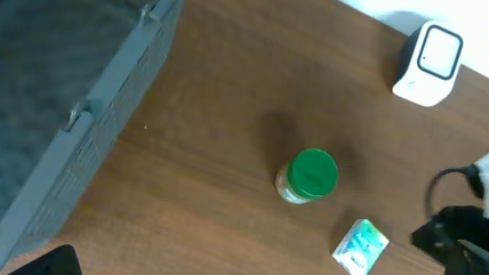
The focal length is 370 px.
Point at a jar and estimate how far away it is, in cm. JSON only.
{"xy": [306, 178], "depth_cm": 49.9}
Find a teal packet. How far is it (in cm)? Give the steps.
Position in the image: (362, 245)
Edge pixels: (346, 268), (375, 228)
Size in pixels = √((375 − 346)² + (268 − 228)²) = 49 px
Physical size ≈ 7.5 cm
Distance = focal length × physical size / size in pixels = 370 × 7.5 / 49 = 56.6 cm
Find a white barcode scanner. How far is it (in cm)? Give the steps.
Position in the image: (433, 45)
Edge pixels: (418, 103), (440, 23)
Size in pixels = √((440 − 418)² + (103 − 23)²) = 83 px
Physical size ≈ 14.4 cm
Distance = focal length × physical size / size in pixels = 370 × 14.4 / 83 = 64.2 cm
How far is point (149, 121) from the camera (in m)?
0.550
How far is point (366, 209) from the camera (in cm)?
59.5
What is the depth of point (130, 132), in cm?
53.8
